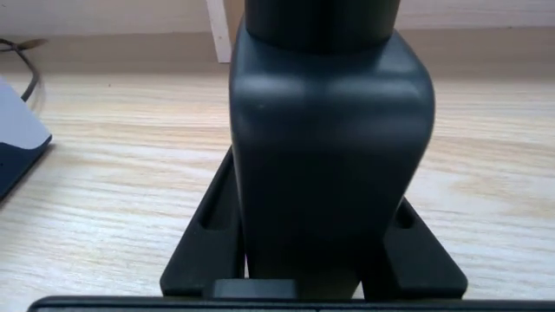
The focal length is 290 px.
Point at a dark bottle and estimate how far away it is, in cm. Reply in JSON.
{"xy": [332, 89], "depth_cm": 4.9}
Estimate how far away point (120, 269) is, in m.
0.16
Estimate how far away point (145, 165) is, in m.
0.22
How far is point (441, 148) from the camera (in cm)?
20.4
